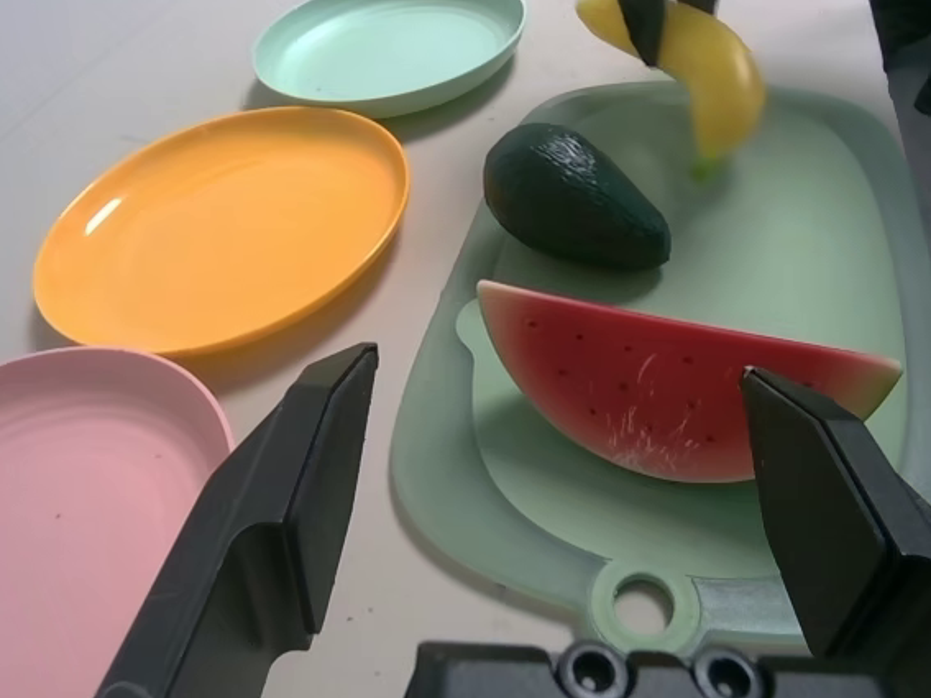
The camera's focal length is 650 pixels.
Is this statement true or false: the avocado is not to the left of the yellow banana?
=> false
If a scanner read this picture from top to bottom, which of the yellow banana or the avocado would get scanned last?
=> the avocado
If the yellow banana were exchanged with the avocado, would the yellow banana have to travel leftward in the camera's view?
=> yes
